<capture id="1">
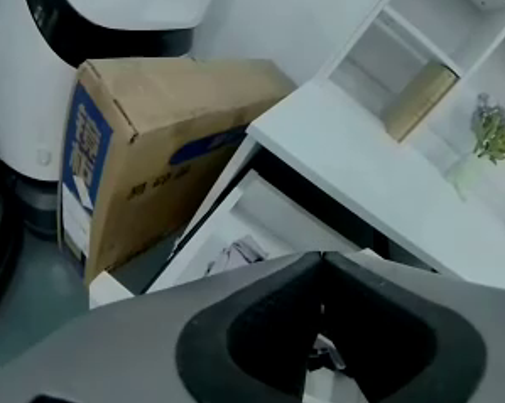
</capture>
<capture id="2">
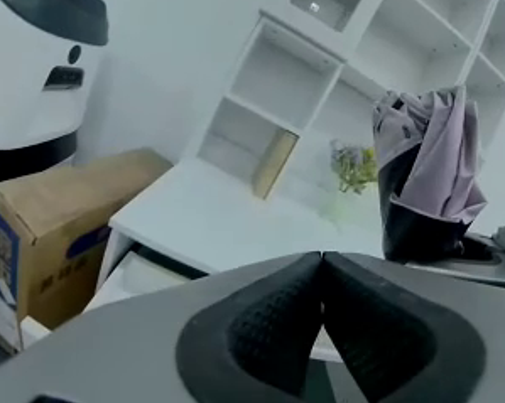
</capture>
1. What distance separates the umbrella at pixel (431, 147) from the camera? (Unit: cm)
About 13.8 cm.
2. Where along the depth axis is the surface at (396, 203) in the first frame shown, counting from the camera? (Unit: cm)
About 37.5 cm.
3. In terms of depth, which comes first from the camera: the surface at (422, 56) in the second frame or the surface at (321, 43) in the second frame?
The surface at (321, 43) in the second frame.
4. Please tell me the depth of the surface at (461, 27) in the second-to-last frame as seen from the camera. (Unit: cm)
About 49.1 cm.
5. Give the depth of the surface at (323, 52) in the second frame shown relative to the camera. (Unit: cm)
About 65.4 cm.
